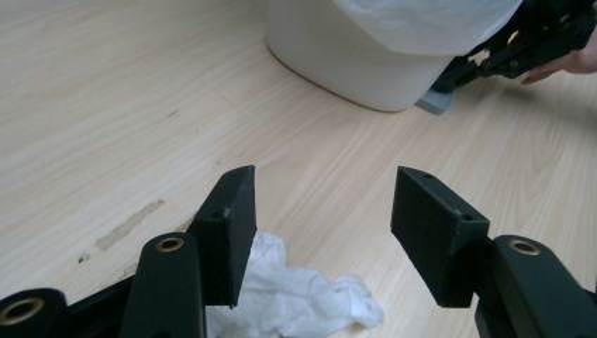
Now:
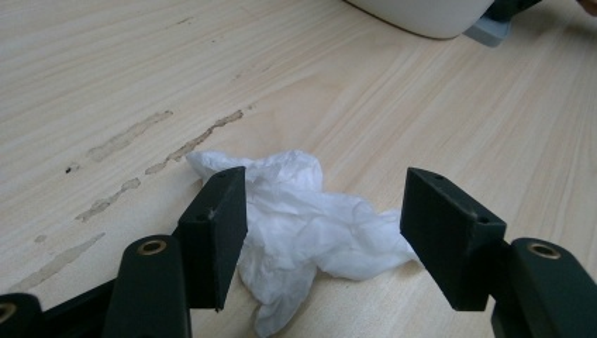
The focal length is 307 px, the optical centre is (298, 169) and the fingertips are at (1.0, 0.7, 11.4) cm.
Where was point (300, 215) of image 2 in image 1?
[266, 290]
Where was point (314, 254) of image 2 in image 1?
[276, 324]
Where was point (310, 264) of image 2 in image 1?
[273, 332]
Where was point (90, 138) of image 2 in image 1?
[98, 230]
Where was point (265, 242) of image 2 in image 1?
[237, 317]
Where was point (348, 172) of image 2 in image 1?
[309, 245]
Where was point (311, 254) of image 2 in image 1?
[274, 324]
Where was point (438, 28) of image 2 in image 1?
[389, 102]
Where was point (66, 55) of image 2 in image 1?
[76, 155]
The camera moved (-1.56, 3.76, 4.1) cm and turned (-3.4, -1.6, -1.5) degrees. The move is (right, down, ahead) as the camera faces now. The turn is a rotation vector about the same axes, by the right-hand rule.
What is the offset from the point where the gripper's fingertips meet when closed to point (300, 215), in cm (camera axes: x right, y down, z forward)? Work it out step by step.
Same point in image 1: (266, 290)
Lens distortion: small
Without the rotation = (266, 290) rotated by (3.4, 1.6, 1.5) degrees = (272, 268)
Parallax in y = 268 − 215 = 53 px
Pixels from centre = 268 − 169 = 99 px
Depth = (focal length × move down − pixels from centre × move ahead) ÷ parallax = (307 × 3.76 − 99 × 4.1) ÷ 53 = (1154.32 − 405.9) ÷ 53 = 748.42 ÷ 53 = 14.1 cm
Right of the camera = (x − centre x) × depth ÷ focal length = (300 − 298) × 14.1 ÷ 307 = 0.1 cm
Down from the camera = (y − centre y) × depth ÷ focal length = (215 − 169) × 14.1 ÷ 307 = 2.1 cm
Offset = (right, down, depth) − fingertips = (0.1, 2.1, 14.1) − (1.0, 0.7, 11.4) = (-0.9, 1.4, 2.7) cm
Between the fingers? no
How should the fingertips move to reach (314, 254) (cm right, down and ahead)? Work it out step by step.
Same point in image 1: (276, 324)
Lens distortion: small
Without the rotation = (276, 324) rotated by (3.4, 1.6, 1.5) degrees = (281, 301)
Parallax in y = 301 − 254 = 47 px
Pixels from centre = 301 − 169 = 132 px
Depth = (focal length × move down − pixels from centre × move ahead) ÷ parallax = (307 × 3.76 − 132 × 4.1) ÷ 47 = (1154.32 − 541.2) ÷ 47 = 613.12 ÷ 47 = 13.0 cm
Right of the camera = (x − centre x) × depth ÷ focal length = (314 − 298) × 13.0 ÷ 307 = 0.7 cm
Down from the camera = (y − centre y) × depth ÷ focal length = (254 − 169) × 13.0 ÷ 307 = 3.6 cm
Offset = (right, down, depth) − fingertips = (0.7, 3.6, 13.0) − (1.0, 0.7, 11.4) = (-0.3, 2.9, 1.6) cm
Between the fingers? no
